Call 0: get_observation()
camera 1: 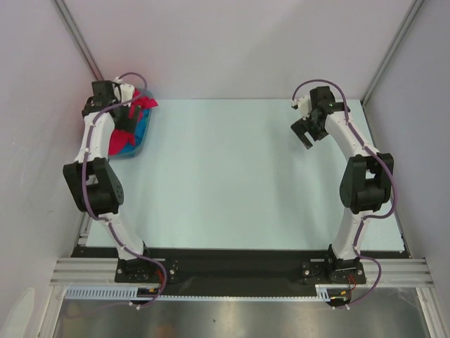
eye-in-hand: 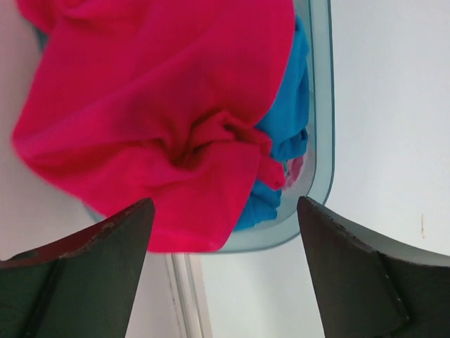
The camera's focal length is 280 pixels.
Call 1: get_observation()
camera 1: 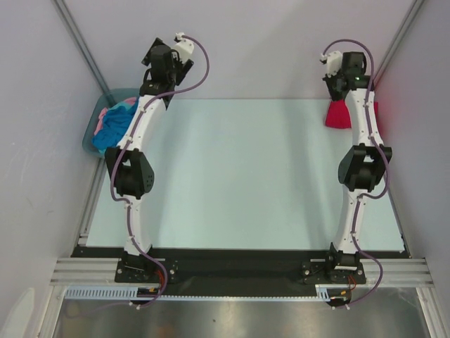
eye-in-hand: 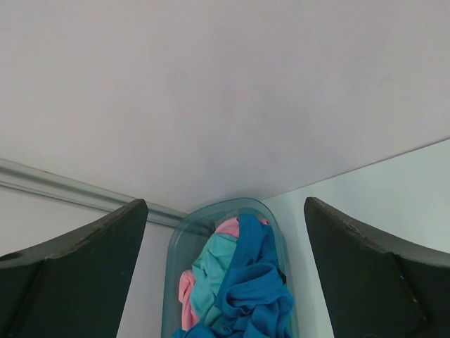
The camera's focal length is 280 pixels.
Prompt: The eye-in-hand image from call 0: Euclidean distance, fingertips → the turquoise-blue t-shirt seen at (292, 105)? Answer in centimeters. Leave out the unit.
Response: 9.0

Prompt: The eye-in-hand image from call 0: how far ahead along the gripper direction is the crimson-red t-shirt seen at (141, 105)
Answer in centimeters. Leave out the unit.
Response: 5.7

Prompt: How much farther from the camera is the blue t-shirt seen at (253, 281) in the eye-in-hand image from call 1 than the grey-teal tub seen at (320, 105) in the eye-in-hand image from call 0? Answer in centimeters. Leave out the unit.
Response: 13.8

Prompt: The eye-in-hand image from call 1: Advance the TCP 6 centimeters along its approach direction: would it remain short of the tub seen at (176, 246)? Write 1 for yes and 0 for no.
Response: 1

